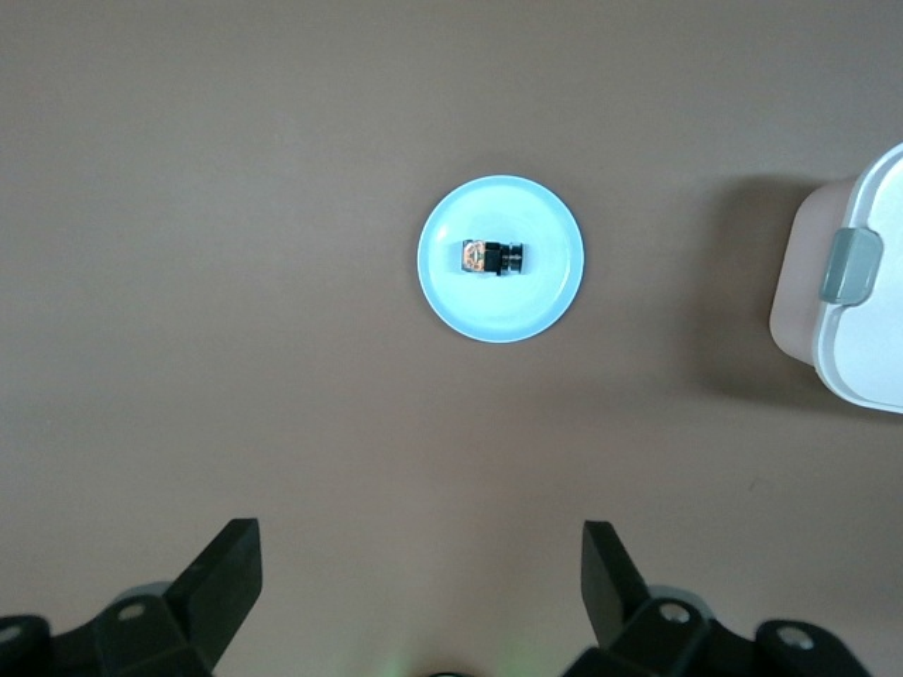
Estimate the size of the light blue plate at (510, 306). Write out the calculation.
True span ≈ 18.4 cm
Opposite edges: (500, 177), (500, 342)
Span in the image = 342 - 177 = 165 px
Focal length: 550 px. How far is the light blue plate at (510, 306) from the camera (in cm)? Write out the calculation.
Distance = focal length * true span / span in the image = 550 * 18.4 / 165 = 61.3 cm
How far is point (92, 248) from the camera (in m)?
0.648
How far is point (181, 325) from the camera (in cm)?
65.9
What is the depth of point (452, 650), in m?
0.718
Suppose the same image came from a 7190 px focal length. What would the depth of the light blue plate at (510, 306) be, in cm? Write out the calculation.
Distance = focal length * true span / span in the image = 7190 * 18.4 / 165 = 801.8 cm
